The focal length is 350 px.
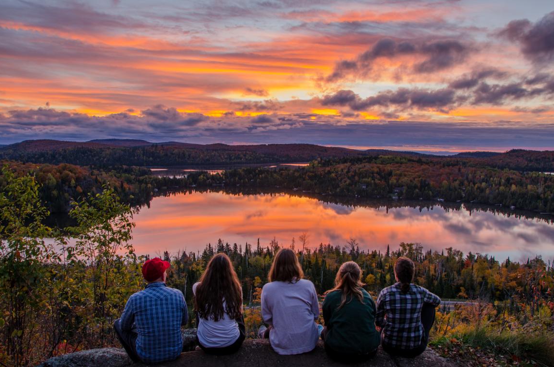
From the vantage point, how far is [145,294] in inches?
156

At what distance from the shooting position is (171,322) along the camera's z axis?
4.02m

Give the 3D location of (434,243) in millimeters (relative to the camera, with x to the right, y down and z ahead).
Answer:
(28947, 11088, 64275)

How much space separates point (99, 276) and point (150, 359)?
10.8 ft

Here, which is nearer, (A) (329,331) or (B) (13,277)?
(A) (329,331)

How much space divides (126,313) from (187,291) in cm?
3642

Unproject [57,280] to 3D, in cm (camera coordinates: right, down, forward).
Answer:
(-349, 155, 563)

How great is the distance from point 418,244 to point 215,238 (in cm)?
3404

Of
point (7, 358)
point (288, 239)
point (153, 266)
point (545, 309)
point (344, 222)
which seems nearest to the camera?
point (153, 266)

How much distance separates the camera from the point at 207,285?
13.5ft

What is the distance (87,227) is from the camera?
6467 millimetres

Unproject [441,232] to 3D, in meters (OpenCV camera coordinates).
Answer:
(34.64, 10.46, 73.53)

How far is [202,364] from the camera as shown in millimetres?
4179

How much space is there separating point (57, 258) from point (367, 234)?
66.8 m

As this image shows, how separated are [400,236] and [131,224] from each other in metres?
66.7

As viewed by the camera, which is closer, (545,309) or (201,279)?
(201,279)

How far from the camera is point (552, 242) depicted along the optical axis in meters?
67.2

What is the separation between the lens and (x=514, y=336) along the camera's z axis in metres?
4.96

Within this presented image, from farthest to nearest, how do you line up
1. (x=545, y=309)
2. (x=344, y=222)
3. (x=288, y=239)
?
1. (x=344, y=222)
2. (x=288, y=239)
3. (x=545, y=309)

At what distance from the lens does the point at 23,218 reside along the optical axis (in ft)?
17.9

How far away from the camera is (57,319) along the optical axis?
591 centimetres

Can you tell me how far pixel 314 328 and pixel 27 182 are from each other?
476cm
